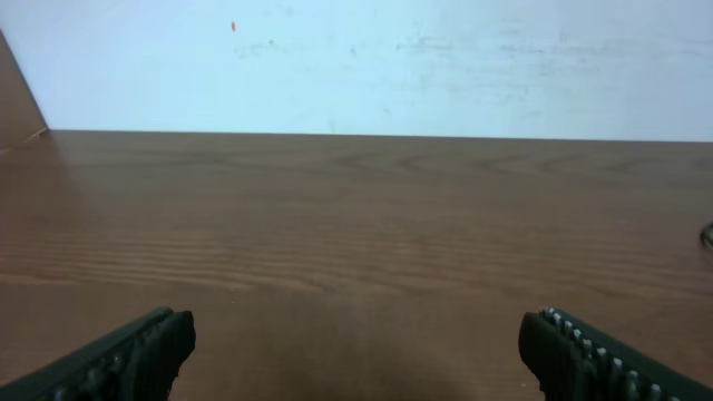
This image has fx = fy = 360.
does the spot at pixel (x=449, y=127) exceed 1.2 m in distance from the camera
nope

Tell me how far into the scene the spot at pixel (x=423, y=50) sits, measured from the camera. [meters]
0.539 m

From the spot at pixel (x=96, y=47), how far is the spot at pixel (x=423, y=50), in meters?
0.496 m

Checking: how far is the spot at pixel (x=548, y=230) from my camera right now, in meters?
0.395 m

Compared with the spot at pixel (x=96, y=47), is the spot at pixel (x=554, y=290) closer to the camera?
yep

